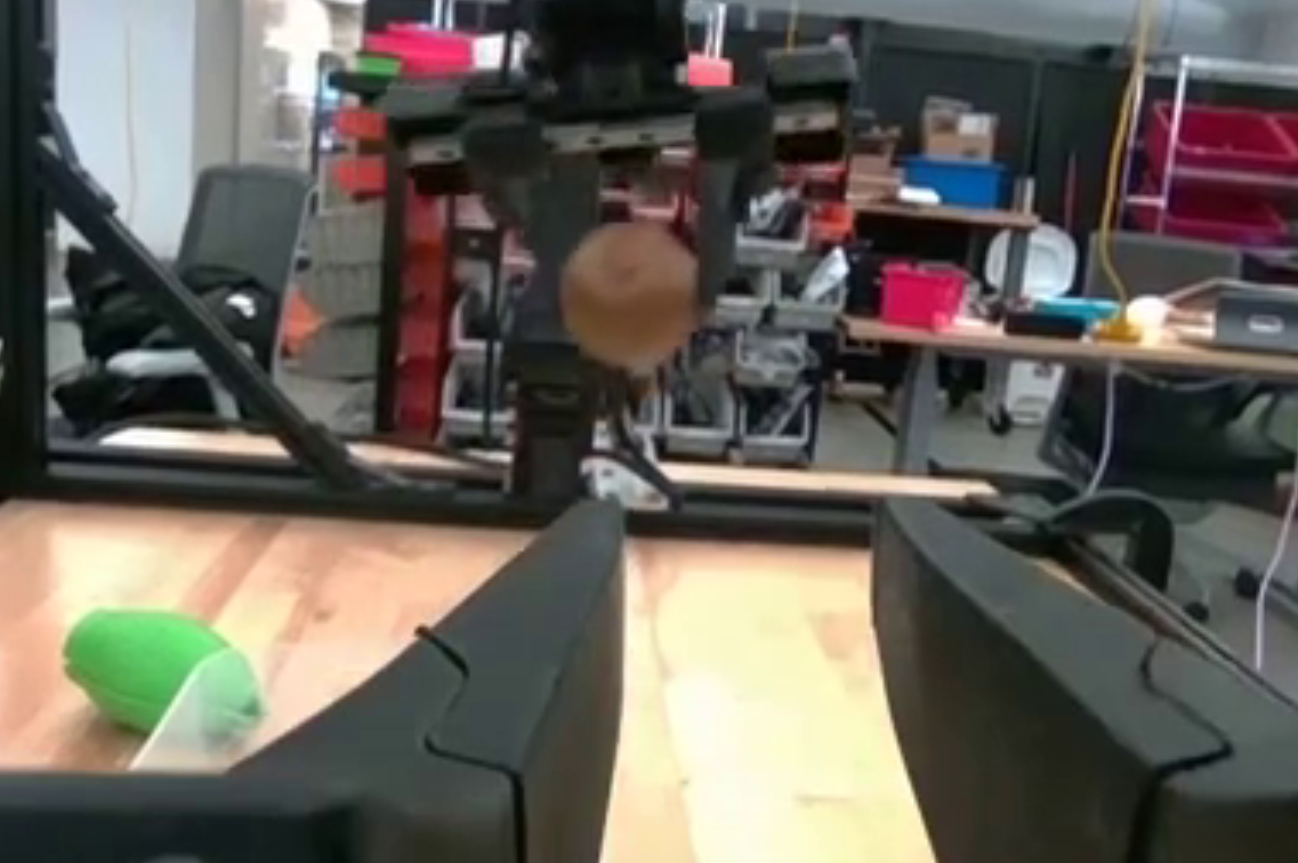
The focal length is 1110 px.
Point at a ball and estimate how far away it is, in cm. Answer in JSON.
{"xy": [628, 272], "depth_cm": 38.9}
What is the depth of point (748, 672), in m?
0.57
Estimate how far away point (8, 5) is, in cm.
66.7
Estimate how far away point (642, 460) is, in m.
0.78
